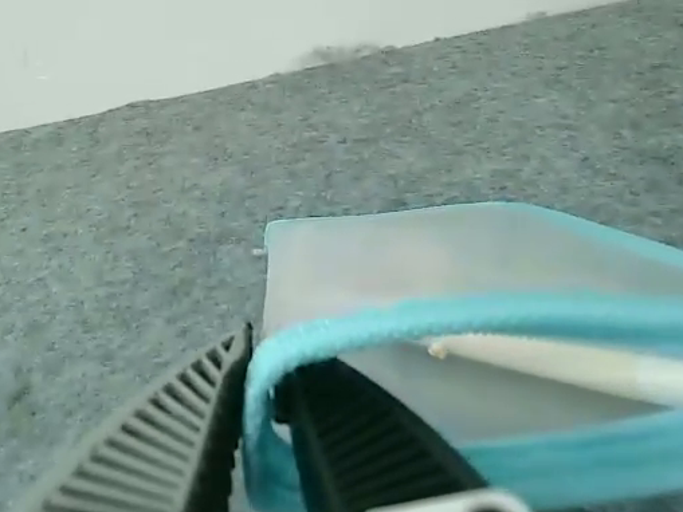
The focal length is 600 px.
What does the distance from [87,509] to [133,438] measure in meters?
0.015

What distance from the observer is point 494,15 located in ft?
1.273

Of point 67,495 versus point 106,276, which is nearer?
point 67,495

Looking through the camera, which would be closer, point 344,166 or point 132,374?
point 132,374

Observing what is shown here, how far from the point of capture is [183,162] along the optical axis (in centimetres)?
33.7

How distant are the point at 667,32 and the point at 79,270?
1.153 ft

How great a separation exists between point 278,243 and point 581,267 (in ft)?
0.430

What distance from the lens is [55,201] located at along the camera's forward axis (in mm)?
329

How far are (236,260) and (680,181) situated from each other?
0.670ft

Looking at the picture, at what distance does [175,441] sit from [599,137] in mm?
277

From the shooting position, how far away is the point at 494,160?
1.001 ft

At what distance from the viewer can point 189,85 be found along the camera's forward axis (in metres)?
0.388

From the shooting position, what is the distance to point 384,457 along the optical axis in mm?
90

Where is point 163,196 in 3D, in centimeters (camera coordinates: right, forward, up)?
(-9.6, 31.9, 3.2)

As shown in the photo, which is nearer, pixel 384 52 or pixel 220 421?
pixel 220 421

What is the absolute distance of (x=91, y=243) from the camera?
0.303 m

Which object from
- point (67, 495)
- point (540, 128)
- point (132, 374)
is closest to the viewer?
point (67, 495)

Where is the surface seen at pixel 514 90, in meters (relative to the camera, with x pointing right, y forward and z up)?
(0.097, 0.341, 0.093)

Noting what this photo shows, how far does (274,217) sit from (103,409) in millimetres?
116

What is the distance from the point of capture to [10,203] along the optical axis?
1.093 ft

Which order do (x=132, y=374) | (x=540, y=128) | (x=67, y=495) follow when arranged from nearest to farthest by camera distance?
(x=67, y=495), (x=132, y=374), (x=540, y=128)

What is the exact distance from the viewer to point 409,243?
0.268 m

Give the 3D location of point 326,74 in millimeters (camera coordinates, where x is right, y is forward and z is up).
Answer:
(-9, 378, 115)
